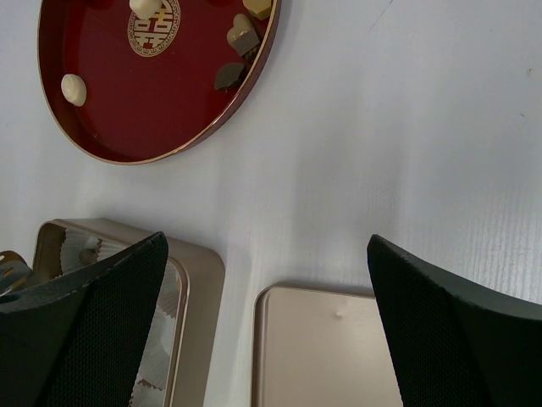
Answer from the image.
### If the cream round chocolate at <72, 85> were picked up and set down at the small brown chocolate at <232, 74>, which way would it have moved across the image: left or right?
Right.

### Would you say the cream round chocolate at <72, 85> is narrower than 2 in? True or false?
True.

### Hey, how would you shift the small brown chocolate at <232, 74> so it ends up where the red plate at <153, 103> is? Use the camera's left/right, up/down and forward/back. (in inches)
Left 3.4 in, down 0.4 in and forward 1.9 in.

